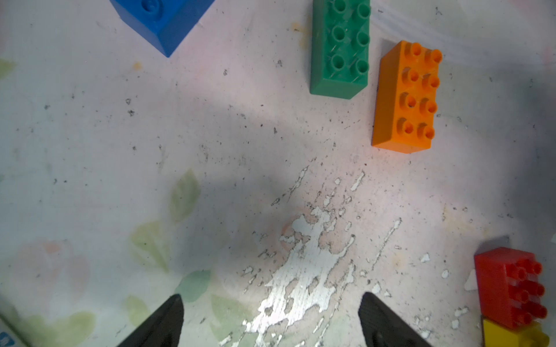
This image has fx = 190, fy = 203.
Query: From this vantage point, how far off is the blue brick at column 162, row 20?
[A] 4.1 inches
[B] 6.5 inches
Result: A
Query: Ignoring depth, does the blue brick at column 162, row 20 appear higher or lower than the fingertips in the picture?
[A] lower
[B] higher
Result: B
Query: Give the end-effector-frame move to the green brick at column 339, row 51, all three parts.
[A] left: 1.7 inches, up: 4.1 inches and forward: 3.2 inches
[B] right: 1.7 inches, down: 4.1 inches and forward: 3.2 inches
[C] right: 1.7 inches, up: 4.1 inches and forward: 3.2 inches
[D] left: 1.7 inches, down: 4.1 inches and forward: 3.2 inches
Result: C
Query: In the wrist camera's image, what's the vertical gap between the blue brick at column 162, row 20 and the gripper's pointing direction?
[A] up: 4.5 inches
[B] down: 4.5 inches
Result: A
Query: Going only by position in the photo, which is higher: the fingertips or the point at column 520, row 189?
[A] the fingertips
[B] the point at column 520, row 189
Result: B
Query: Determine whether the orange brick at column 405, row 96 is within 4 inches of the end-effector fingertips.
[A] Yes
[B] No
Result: B
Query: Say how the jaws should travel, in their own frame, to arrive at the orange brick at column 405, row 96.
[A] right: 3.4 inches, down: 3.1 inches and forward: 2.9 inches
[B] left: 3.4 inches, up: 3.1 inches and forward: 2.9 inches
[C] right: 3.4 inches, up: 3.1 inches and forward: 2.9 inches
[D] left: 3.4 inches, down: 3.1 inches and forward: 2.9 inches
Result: C
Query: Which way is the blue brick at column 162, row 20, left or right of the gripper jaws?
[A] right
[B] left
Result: B
